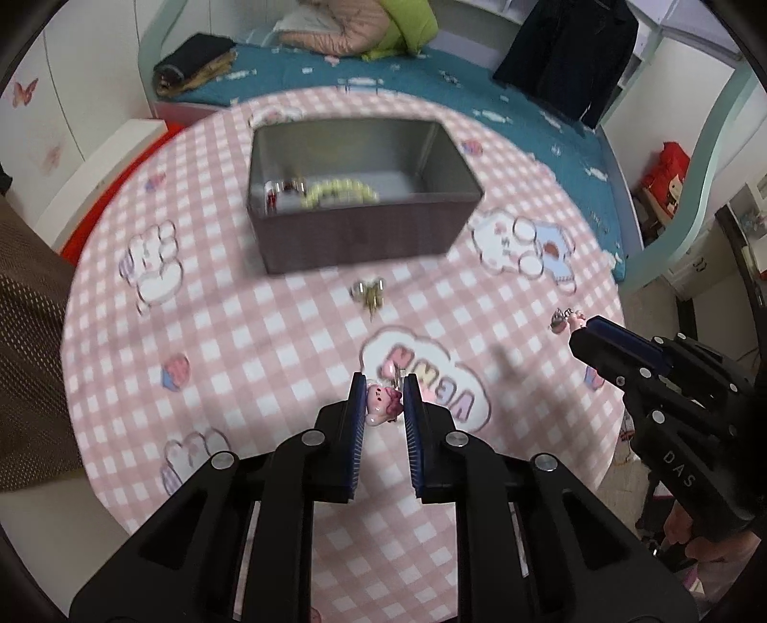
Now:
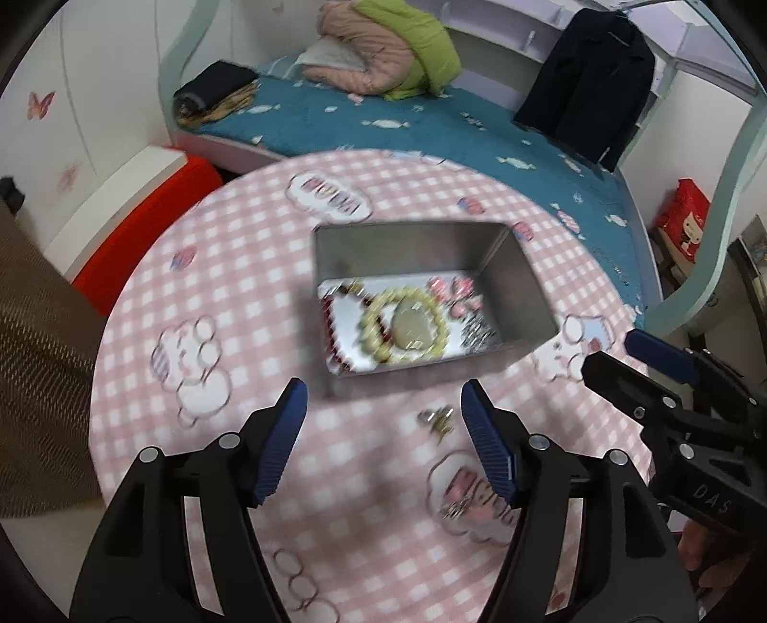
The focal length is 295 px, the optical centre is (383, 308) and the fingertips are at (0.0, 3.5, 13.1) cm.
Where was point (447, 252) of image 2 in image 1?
[386, 154]
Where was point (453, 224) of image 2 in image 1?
[383, 122]
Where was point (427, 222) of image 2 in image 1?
[356, 118]
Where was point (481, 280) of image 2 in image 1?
[421, 181]
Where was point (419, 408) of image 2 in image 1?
[351, 281]
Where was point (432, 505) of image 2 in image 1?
[366, 380]
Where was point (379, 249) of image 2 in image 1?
[320, 151]
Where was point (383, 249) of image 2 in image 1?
[324, 151]
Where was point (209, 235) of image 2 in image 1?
[178, 162]
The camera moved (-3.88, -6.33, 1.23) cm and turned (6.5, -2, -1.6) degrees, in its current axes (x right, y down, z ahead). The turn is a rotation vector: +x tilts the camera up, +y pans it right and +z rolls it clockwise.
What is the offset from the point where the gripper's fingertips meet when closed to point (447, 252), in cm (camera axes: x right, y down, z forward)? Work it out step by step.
Same point in image 1: (386, 154)
Lens distortion: too large to triangulate
Depth ~ 22.2 cm
Right of the camera ~ 5.0 cm
Down from the camera ~ -4.3 cm
Offset = (right, down, depth) - fingertips = (5.0, -4.3, 22.2) - (0.0, 3.5, 13.1) = (5.0, -7.8, 9.1) cm
If I closed now, would that point be between the fingertips? no
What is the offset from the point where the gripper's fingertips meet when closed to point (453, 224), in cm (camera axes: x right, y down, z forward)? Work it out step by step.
Same point in image 1: (383, 122)
Lens distortion: too large to triangulate
Depth ~ 19.4 cm
Right of the camera ~ 4.8 cm
Down from the camera ~ -5.7 cm
Offset = (right, down, depth) - fingertips = (4.8, -5.7, 19.4) - (0.0, 3.5, 13.1) = (4.8, -9.2, 6.3) cm
If I closed now, would that point be between the fingertips? no
